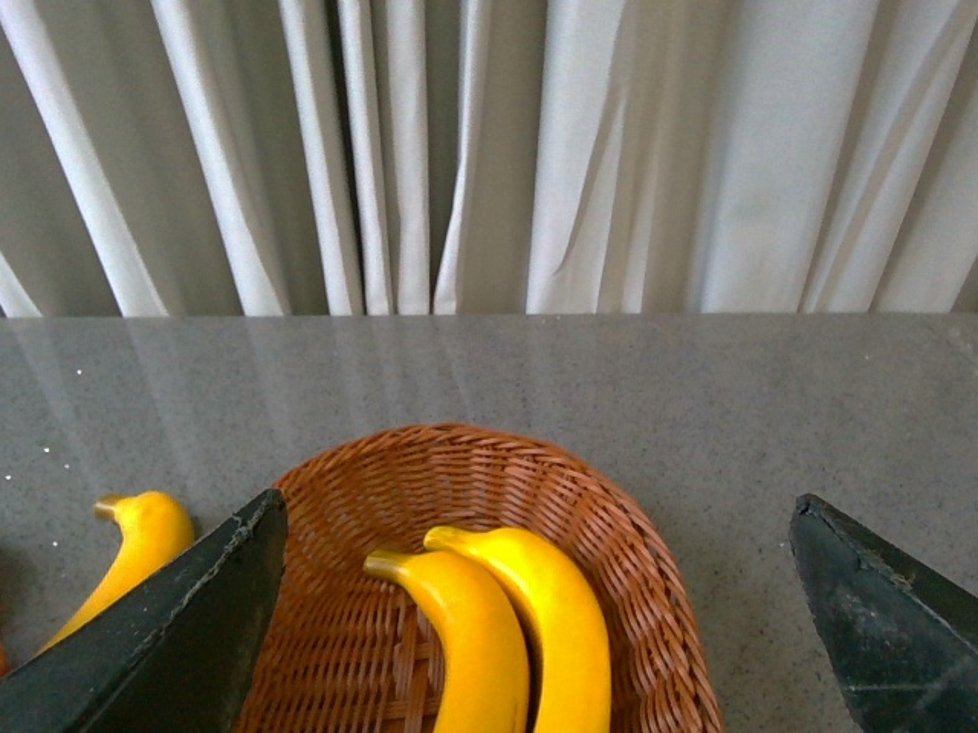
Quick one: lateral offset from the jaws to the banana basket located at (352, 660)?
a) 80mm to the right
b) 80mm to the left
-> b)
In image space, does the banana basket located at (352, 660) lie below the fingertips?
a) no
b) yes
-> b)
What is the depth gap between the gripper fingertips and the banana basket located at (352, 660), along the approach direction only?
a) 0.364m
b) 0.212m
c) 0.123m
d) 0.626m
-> c)
